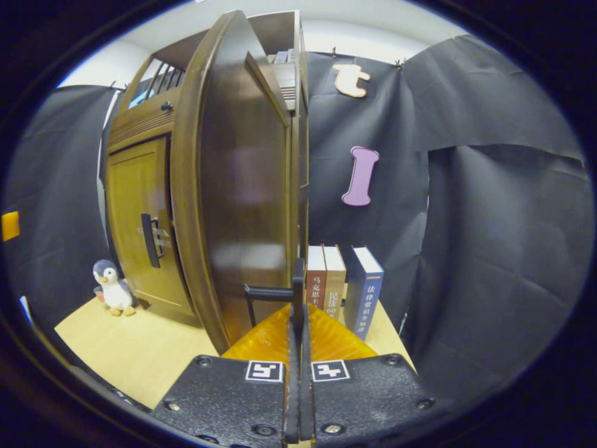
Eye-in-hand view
The distance from the camera to the spot at (329, 78) exceeds that to the spot at (212, 152) by 64.4 cm.
The picture puts the spot at (157, 306) at a depth of 54.4 cm.
The 3D distance between the spot at (324, 105) and the spot at (432, 104) comes to 52.4 cm.
From where the picture was taken, the spot at (324, 105) is about 78.5 cm away.
The camera is separated from the spot at (432, 104) by 58.7 cm.
